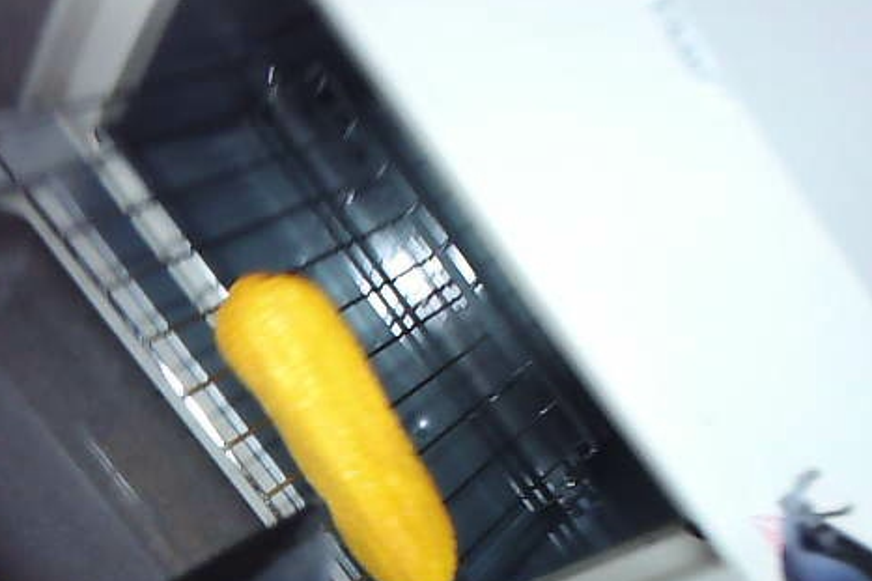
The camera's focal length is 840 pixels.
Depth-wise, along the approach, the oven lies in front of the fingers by 0.22 m.
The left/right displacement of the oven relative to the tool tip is 0.05 m to the right.
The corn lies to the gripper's left.
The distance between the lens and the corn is 0.30 m.
